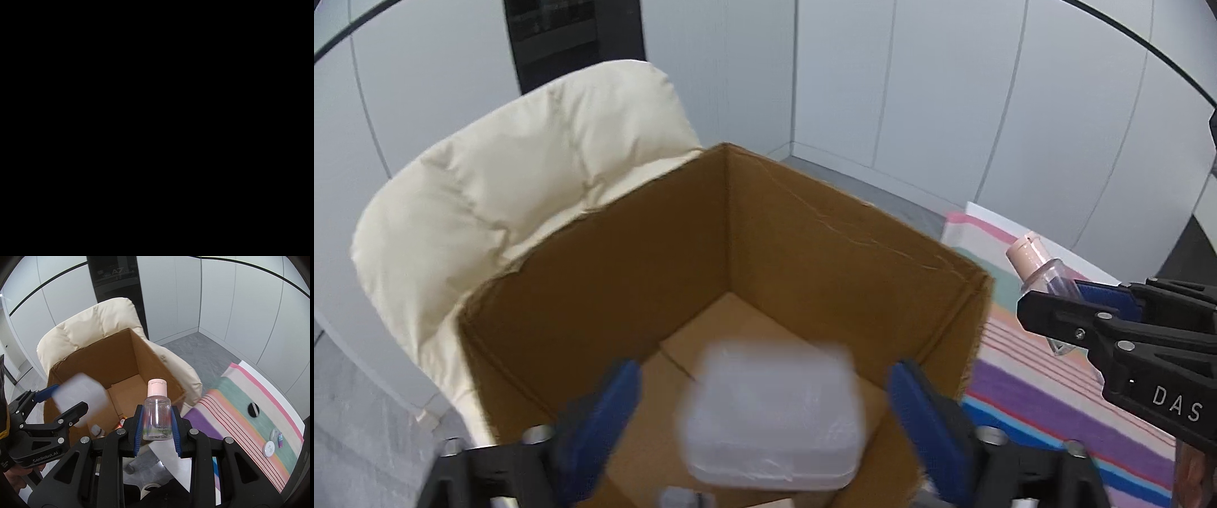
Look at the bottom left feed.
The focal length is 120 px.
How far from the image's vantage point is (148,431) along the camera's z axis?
0.344 feet

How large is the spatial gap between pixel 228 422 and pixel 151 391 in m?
0.315

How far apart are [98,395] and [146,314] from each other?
1042 millimetres

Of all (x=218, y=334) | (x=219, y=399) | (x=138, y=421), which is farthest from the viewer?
(x=218, y=334)

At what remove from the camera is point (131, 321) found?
0.484m

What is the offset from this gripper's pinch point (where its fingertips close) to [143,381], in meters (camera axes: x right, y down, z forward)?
(-0.052, -0.021, 0.352)

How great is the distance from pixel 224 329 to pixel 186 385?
3.731 feet

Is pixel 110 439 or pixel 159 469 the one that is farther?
pixel 159 469

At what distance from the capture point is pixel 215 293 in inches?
36.26

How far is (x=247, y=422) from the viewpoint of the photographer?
0.282 metres

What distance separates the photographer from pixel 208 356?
1.165m

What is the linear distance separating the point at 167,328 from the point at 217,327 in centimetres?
59.4

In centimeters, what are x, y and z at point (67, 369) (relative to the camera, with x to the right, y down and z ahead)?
(-28.2, -2.7, 30.5)

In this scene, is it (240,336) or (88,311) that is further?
(240,336)

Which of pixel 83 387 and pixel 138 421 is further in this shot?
pixel 83 387

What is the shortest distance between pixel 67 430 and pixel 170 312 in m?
1.270

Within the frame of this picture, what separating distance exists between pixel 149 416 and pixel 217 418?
0.298 meters

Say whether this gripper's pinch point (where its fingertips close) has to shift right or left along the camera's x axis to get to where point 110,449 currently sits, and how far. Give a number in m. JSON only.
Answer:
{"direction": "left", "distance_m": 0.027}

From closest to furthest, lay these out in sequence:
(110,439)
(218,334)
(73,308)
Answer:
(110,439), (73,308), (218,334)

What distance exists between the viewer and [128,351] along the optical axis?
0.401 m

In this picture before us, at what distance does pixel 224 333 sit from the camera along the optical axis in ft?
3.675

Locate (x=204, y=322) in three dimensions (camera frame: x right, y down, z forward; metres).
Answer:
(0.626, -0.697, 1.305)

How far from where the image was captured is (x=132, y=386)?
0.466 m

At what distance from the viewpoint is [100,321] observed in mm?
462

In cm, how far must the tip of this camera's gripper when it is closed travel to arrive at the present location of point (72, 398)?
11.1

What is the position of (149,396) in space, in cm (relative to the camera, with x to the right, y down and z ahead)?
(-0.5, 1.8, 11.7)

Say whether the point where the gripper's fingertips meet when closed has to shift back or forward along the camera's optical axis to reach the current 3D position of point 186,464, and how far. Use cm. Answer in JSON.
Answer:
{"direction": "forward", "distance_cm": 11.5}
